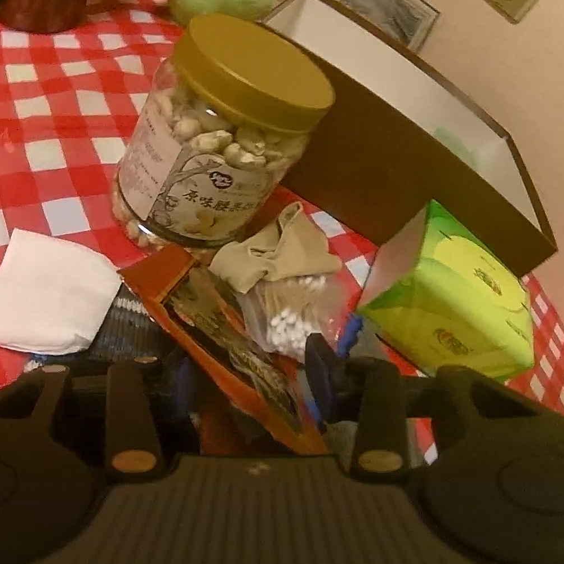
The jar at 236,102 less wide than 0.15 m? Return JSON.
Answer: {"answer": true}
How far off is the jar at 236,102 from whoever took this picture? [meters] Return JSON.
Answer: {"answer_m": 0.194}
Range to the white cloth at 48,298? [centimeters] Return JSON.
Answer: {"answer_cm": 19.9}
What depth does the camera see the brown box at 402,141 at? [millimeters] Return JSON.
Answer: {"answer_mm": 311}
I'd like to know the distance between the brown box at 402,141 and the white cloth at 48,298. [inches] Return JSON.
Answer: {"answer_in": 10.7}
